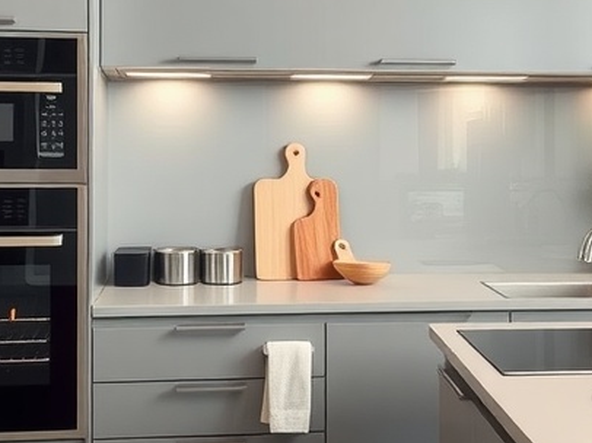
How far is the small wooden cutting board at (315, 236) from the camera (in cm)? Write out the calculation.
Opposite edges: (315, 178), (315, 281)
True size ≈ 33.0 cm
Apparent size = 281 - 178 = 103 px
Focal length ≈ 990 px
Distance from the camera = focal length · true size / apparent size = 990 · 33.0 / 103 = 317.2 cm
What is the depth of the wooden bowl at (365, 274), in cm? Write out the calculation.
Opposite edges: (333, 266), (390, 270)
True size ≈ 17.2 cm
Apparent size = √((390 - 333)² + (270 - 266)²) = 57 px
Distance from the camera = focal length · true size / apparent size = 990 · 17.2 / 57 = 298.7 cm
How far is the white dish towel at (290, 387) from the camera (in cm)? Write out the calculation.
Opposite edges: (289, 340), (286, 434)
True size ≈ 24.9 cm
Apparent size = √((289 - 286)² + (434 - 340)²) = 94 px
Distance from the camera = focal length · true size / apparent size = 990 · 24.9 / 94 = 262.2 cm
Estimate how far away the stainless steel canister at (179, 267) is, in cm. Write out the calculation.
Opposite edges: (153, 266), (199, 266)
True size ≈ 14.1 cm
Apparent size = 199 - 153 = 46 px
Distance from the camera = focal length · true size / apparent size = 990 · 14.1 / 46 = 303.5 cm
